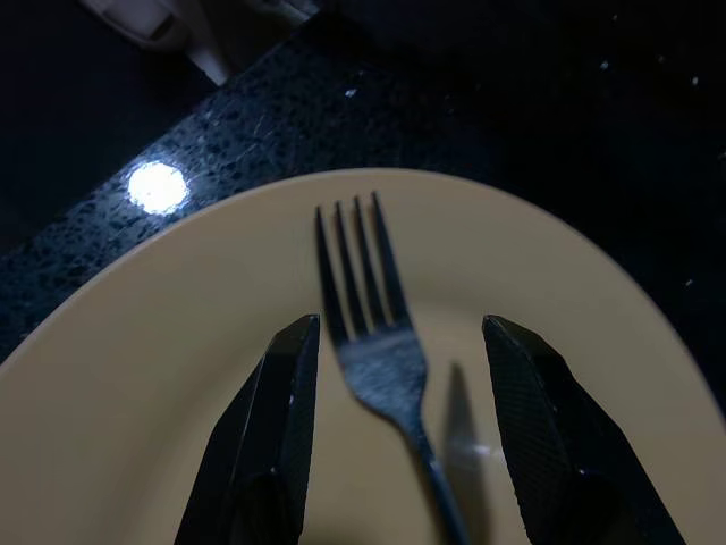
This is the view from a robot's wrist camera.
Prompt: The fork at column 379, row 342 is less than 20 centimeters from camera, true?
Response: yes

Prompt: Measure the straight-line distance from point column 157, row 256 to the fork at column 379, row 342. Measure in centimetres.
Response: 6.0 centimeters

Prompt: For this image, determine the depth of point column 494, row 156. Measure in centimetres.
Response: 17.3 centimeters

Prompt: Which is closest to the camera between point column 407, row 201 and point column 445, row 42?
Response: point column 407, row 201

Prompt: Depth estimate for point column 237, row 504, please. Measure in centimetres.
Response: 6.2 centimeters

Prompt: Q: distance between point column 339, row 357 and point column 407, row 201? Measure in centimetres.
Response: 4.6 centimeters

Prompt: What's the camera depth reading for point column 157, row 256? Measure in centimetres.
Response: 10.7 centimeters

Prompt: Tell me how far it is between point column 445, row 42 and point column 494, row 156. Measure in centimetres.
Response: 5.3 centimeters

